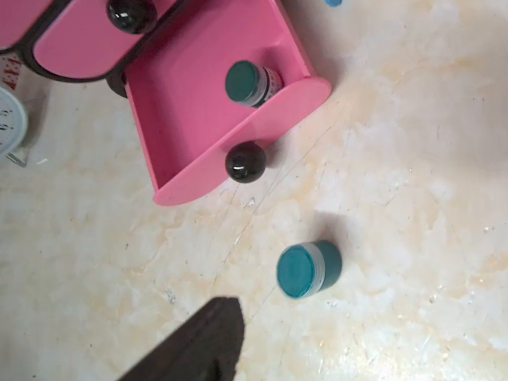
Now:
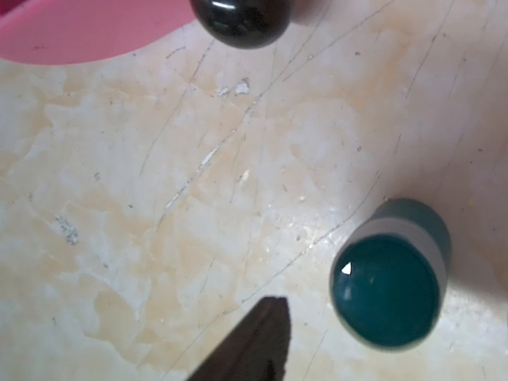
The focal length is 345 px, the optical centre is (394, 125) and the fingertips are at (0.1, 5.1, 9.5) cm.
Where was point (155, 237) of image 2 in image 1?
[212, 289]
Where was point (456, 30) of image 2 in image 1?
[333, 159]
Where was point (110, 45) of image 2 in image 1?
[198, 192]
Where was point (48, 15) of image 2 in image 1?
[177, 184]
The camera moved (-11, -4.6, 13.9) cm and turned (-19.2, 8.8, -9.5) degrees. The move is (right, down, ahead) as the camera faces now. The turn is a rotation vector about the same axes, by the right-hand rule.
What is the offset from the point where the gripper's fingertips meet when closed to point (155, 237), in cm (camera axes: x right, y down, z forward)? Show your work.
Same point in image 1: (212, 289)
Lens distortion: small, but non-square pixels can throw off triangulation
Estimated depth ≈ 15.7 cm
Right of the camera ≈ -10.9 cm
Down from the camera ≈ 4.8 cm
From the fingertips = (right, down, depth) - fingertips = (-10.9, 4.8, 15.7) - (0.1, 5.1, 9.5) = (-11.0, -0.3, 6.2) cm
Would the fingertips close on that exact spot? no
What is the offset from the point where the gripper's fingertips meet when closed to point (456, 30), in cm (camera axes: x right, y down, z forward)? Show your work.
Same point in image 1: (333, 159)
Lens distortion: small
With the camera's turn undone = (333, 159) rotated by (19.2, -8.8, 9.5) degrees = (278, 25)
Disparity in x = 278 - 456 = -178 px
Pixels from centre = 278 - 394 = -116 px
Depth = (focal length × move right - pixels from centre × move ahead) / disparity = (345 × (-11) - (-116) × 13.9) / (-178) = (-3795 - (-1612.4)) / (-178) = -2182.6 / (-178) = 12.3 cm
Right of the camera ≈ 2.2 cm
Down from the camera ≈ -3.1 cm
From the fingertips = (right, down, depth) - fingertips = (2.2, -3.1, 12.3) - (0.1, 5.1, 9.5) = (2.1, -8.2, 2.8) cm
Would the fingertips close on that exact spot? no
